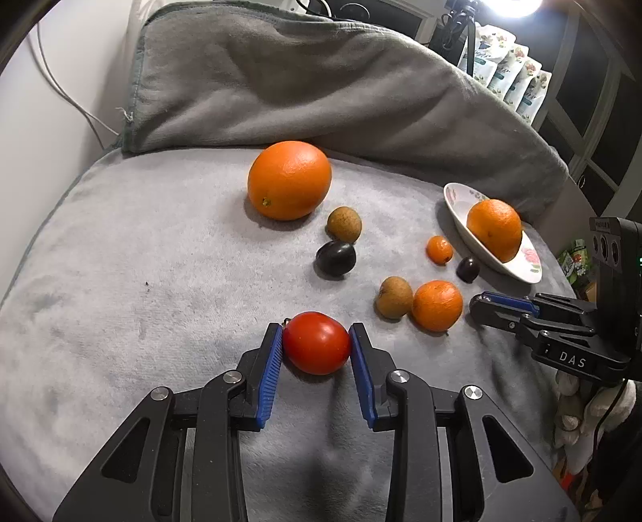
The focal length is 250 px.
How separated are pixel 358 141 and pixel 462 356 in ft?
0.918

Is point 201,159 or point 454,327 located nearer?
point 454,327

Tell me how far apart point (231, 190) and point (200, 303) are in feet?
0.394

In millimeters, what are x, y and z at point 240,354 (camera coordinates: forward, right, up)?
(116, -41, -48)

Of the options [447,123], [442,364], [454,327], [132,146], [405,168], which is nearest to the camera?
[442,364]

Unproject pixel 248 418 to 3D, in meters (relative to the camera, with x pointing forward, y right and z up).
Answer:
(0.063, -0.022, -0.049)

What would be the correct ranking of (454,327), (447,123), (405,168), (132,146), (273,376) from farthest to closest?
(405,168) → (447,123) → (132,146) → (454,327) → (273,376)

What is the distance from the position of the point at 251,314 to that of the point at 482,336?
7.16 inches

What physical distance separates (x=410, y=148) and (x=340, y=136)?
0.101m

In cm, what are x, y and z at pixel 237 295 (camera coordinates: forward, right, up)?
(14.0, -5.0, -2.1)

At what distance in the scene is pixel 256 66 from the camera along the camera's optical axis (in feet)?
0.704

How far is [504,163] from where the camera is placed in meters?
0.329

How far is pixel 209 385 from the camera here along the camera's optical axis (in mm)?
70

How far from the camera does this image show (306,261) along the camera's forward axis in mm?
176

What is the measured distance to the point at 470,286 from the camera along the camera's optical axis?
0.210 meters

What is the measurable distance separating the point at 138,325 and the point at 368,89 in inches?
12.78

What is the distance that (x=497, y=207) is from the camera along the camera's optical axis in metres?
0.208

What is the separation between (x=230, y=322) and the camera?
0.418 feet

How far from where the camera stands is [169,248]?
0.147 meters

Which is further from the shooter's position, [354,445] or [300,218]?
[300,218]

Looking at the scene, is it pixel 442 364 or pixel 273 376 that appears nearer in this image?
pixel 273 376

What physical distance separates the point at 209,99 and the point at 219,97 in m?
0.013

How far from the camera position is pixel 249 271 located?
0.511 feet
